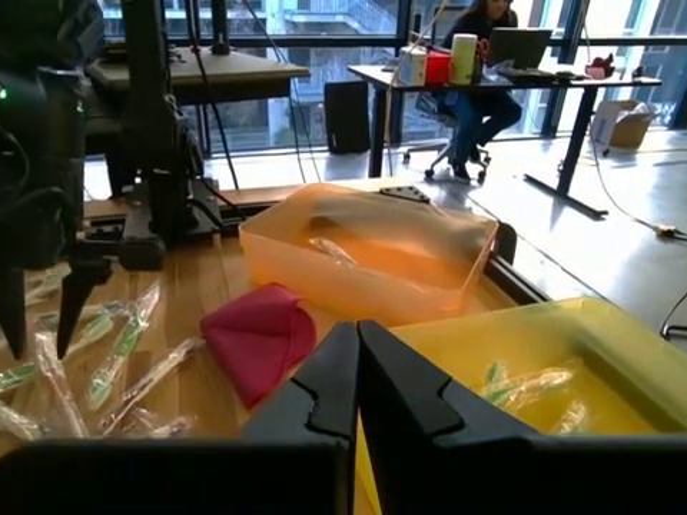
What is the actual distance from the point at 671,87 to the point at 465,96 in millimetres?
2657

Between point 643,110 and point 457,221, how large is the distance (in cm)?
442.4

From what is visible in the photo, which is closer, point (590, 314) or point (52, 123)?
point (52, 123)

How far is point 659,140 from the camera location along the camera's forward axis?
183.32 inches

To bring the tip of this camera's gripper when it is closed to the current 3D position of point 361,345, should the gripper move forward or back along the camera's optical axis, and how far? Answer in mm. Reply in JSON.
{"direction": "back", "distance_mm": 21}

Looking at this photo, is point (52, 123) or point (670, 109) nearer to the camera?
point (52, 123)

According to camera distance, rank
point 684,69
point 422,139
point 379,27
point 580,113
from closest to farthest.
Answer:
point 580,113
point 379,27
point 422,139
point 684,69

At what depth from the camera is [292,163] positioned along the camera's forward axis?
11.873 feet

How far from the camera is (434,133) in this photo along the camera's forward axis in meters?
4.14

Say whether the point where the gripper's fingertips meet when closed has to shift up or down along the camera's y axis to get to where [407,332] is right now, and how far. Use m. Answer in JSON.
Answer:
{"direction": "down", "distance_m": 0.041}

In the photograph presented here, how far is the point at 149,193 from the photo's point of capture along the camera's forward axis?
58.5cm

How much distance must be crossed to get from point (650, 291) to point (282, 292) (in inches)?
89.67

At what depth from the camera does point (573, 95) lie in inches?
164.71

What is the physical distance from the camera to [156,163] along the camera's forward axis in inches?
22.02

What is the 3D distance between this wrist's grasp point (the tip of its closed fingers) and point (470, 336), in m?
0.30

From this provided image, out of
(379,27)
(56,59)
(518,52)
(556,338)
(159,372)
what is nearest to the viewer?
(56,59)

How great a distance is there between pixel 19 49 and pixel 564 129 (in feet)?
15.48

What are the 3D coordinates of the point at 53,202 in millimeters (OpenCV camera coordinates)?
(-199, -38, 304)

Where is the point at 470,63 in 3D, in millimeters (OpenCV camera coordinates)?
(641, -988, 2384)

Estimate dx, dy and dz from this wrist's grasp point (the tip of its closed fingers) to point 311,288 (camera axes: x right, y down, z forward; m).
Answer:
(-0.039, 0.014, 0.382)

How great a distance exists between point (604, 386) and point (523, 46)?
263.9 centimetres

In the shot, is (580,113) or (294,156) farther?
(294,156)

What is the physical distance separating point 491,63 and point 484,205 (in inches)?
34.94

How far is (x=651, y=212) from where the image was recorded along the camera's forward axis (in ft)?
9.97

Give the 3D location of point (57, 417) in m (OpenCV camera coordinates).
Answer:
(-0.221, 0.123, 0.343)

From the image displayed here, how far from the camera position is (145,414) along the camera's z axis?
1.162 feet

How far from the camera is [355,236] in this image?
0.64m
